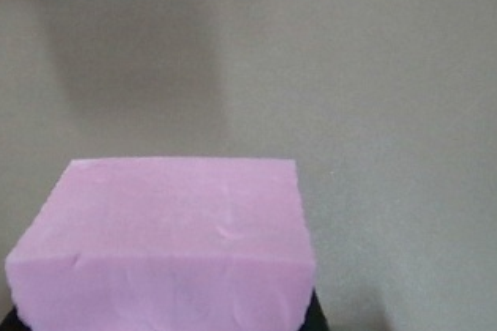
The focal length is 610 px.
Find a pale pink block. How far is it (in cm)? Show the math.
Position in the image: (161, 273)
Edges: (18, 306), (306, 306)
Span in the image = 306 − 18 = 288 px
Physical span ≈ 5.7 cm
Distance = focal length × physical span / span in the image = 610 × 5.7 / 288 = 12.1 cm
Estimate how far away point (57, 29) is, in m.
0.278
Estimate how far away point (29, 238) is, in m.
0.126
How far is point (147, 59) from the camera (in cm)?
27.9
